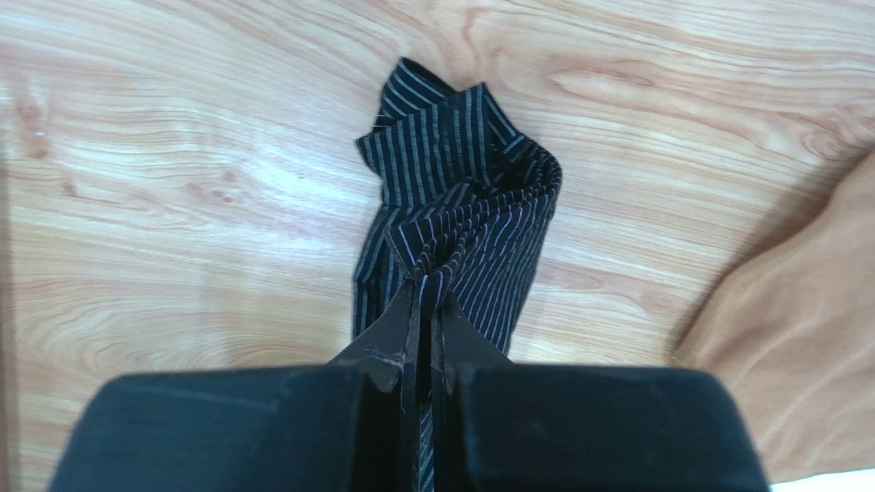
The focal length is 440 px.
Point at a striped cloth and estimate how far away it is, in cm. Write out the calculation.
Location: (472, 178)
Edges: (382, 197), (551, 217)
Size in the image = √((551 − 382)² + (217 − 197)²) = 170 px
Actual size ≈ 8.1 cm
Depth = focal length × actual size ÷ size in the image = 440 × 8.1 ÷ 170 = 21.0 cm
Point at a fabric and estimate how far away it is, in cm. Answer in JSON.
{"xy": [782, 333], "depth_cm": 23.1}
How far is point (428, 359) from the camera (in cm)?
9.1
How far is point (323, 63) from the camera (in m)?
0.20
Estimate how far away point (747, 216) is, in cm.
22.0
